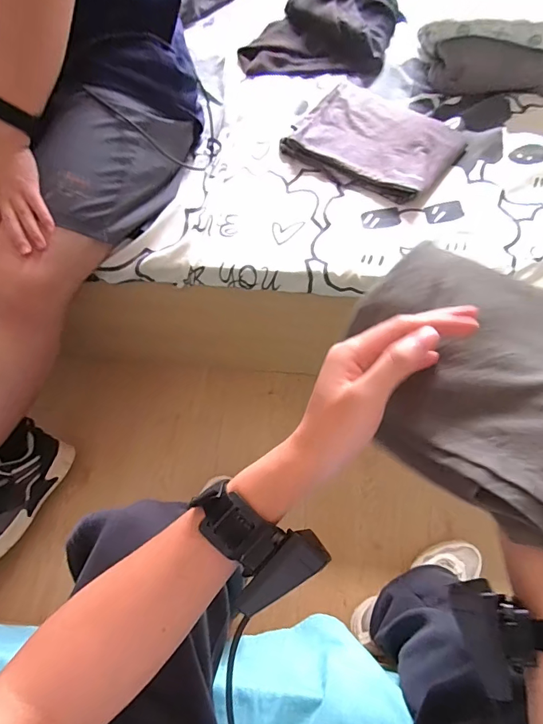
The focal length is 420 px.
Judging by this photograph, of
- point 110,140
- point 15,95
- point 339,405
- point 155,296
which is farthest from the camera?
point 155,296

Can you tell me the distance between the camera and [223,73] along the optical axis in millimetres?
956

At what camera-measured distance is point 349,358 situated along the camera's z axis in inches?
11.26

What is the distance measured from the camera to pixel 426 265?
37.9 centimetres

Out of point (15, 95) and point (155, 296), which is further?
point (155, 296)

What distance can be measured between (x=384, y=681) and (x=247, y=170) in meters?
0.82

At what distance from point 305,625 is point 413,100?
98.5 cm

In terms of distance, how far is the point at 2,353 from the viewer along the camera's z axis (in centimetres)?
65.3

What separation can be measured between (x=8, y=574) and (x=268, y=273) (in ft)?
2.36

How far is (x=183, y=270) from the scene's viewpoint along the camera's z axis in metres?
0.72

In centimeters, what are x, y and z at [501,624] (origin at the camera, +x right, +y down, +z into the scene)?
(15.3, 17.5, 25.8)

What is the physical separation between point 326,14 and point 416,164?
43.6 centimetres

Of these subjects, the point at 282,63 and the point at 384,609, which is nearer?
the point at 384,609

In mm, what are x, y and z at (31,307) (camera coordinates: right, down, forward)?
(-349, -74, 638)

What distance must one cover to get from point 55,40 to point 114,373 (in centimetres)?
55.6

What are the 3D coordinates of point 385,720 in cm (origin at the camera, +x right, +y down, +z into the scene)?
(11.7, 36.9, 39.2)

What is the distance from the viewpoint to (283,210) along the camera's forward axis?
763 mm

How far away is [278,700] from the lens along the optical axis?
1.344 feet

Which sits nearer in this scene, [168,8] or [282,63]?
[168,8]

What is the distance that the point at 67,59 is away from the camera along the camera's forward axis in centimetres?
63.1

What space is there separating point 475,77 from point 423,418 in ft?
2.70

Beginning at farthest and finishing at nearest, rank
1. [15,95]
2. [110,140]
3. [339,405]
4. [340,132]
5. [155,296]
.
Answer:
[155,296], [340,132], [110,140], [15,95], [339,405]

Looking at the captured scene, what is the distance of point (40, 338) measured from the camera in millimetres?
678
